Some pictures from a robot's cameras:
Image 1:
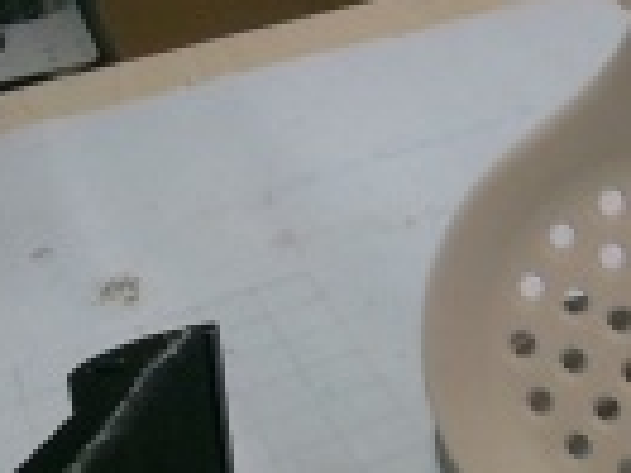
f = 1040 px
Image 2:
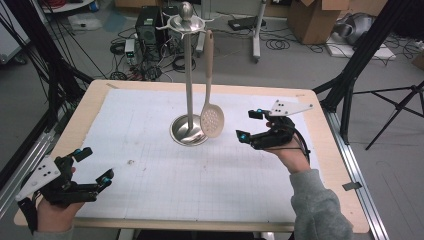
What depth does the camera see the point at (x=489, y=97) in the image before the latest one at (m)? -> 0.561m.
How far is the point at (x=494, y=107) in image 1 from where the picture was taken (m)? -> 0.550m.
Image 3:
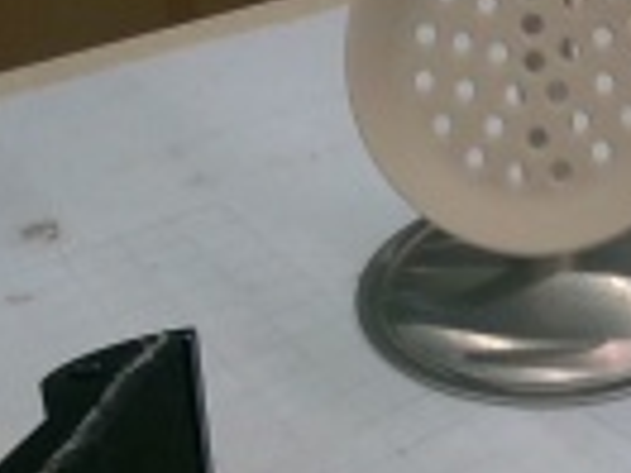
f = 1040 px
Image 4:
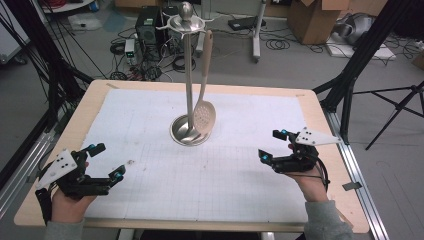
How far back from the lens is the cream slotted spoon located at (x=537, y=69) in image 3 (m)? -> 0.338m.
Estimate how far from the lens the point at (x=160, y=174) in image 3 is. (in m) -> 0.526m.
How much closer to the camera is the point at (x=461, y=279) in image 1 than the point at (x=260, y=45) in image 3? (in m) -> 0.401m.
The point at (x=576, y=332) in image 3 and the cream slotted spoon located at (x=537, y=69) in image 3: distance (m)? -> 0.089m.
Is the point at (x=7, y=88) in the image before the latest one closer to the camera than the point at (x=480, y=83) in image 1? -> Nope.
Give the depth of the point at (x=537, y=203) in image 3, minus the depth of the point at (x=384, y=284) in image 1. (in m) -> -0.082m.
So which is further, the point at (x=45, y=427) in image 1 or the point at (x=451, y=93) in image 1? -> The point at (x=451, y=93) in image 1.
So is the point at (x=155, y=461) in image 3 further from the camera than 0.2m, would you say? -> Nope.
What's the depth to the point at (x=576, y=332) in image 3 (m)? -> 0.348m.
